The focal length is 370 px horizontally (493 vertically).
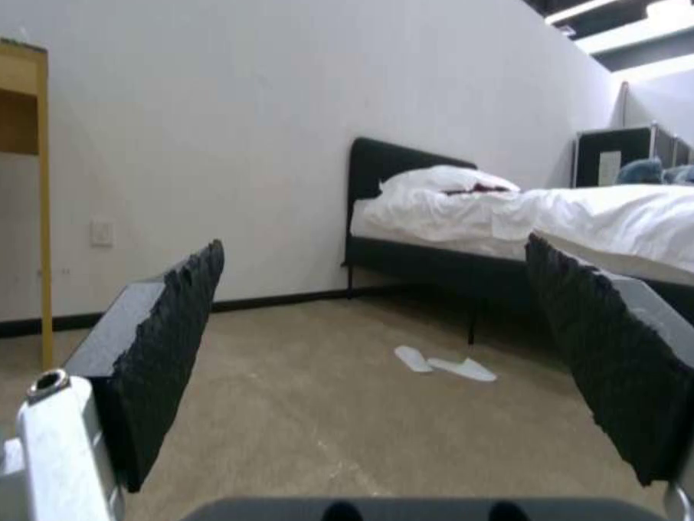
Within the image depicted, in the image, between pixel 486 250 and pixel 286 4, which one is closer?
pixel 486 250

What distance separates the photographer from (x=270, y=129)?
7.243 ft

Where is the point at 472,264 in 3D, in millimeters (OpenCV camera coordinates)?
(607, 15, 1815)

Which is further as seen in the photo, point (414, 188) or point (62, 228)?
point (414, 188)

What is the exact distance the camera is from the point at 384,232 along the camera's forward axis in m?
2.278

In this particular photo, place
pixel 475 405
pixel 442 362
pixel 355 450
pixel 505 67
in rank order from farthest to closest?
pixel 505 67 > pixel 442 362 > pixel 475 405 > pixel 355 450

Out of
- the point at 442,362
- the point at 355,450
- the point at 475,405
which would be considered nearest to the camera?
the point at 355,450

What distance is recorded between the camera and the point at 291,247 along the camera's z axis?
2.336 m

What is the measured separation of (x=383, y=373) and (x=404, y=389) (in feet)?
0.439

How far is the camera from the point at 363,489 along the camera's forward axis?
83.3 centimetres

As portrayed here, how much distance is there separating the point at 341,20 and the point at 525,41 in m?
2.264

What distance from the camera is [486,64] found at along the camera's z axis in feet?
10.998

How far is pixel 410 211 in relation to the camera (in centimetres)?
211.6

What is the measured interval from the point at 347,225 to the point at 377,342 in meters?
0.949

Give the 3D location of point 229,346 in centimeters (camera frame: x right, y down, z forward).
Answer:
(-50.9, 27.9, 161.8)

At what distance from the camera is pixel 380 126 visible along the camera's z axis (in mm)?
2688

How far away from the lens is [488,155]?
3456 mm

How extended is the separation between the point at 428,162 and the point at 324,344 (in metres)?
1.667

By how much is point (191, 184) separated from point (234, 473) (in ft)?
4.637

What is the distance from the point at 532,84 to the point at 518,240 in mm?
2851

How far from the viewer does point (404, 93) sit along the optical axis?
110.23 inches

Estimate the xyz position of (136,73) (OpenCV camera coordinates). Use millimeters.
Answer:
(-1012, -674, 1783)

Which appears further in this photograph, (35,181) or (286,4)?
(286,4)
